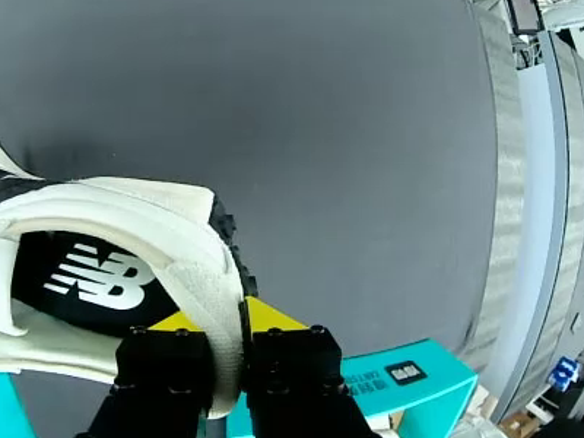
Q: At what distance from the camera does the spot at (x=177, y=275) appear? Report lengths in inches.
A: 3.5 inches
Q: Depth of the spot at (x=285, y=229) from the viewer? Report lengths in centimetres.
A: 40.3 centimetres
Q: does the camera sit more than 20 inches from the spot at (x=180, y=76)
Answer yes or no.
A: No
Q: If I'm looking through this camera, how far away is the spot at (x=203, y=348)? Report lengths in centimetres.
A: 8.1 centimetres
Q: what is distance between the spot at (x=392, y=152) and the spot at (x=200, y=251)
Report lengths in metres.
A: 0.389 metres
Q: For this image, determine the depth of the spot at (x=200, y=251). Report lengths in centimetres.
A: 9.7 centimetres
